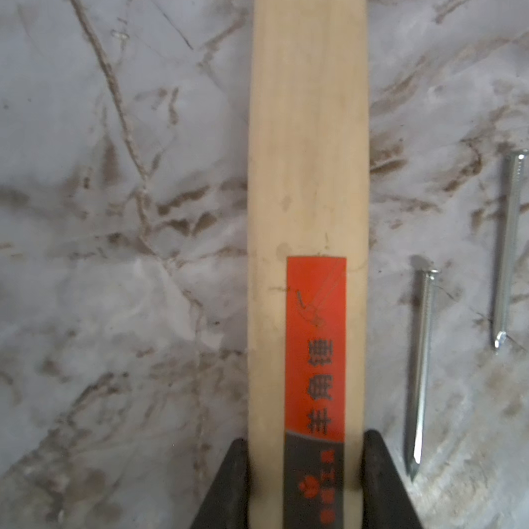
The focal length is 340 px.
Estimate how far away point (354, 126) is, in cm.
8.3
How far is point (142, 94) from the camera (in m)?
0.102
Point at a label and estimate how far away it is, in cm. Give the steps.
Position in the image: (312, 503)
Edge pixels: (284, 395), (344, 396)
Span in pixels = √((344 − 284)² + (396 − 395)²) = 60 px
True span ≈ 1.3 cm
Depth = focal length × true span ÷ span in pixels = 340 × 1.3 ÷ 60 = 7.4 cm
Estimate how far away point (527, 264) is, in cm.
10.9
